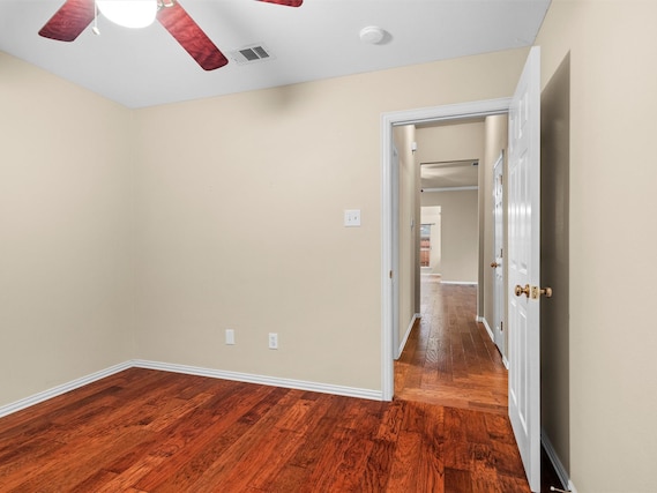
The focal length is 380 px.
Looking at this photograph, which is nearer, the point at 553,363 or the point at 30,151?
the point at 553,363

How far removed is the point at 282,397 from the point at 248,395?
0.26 m

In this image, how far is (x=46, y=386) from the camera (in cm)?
266

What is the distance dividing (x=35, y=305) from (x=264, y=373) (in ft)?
5.71

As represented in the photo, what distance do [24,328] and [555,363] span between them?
3288 millimetres

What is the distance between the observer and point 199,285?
126 inches

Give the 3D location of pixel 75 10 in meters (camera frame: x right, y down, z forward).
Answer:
(-0.98, -0.91, 1.41)

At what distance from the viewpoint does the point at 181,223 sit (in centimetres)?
326

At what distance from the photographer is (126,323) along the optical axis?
3.36 meters

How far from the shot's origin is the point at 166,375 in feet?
10.5

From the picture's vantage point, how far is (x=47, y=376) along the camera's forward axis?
2.67 m

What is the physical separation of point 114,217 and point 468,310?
17.4 feet

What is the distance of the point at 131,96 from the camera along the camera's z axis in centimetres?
311

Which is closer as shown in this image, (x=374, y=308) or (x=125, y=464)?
(x=125, y=464)

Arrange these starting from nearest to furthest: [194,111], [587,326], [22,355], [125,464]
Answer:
[587,326] < [125,464] < [22,355] < [194,111]

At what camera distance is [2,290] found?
239 cm

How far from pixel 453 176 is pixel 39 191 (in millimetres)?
7711

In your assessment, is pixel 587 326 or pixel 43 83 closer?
pixel 587 326

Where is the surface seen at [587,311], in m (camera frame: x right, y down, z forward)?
(0.99, 0.25, 1.49)

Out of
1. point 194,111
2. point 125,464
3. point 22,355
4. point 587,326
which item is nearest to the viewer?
point 587,326

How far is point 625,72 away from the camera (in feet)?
3.95

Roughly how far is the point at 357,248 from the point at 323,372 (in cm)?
98

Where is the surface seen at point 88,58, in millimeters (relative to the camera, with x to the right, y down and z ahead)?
(-1616, -1265, 2461)
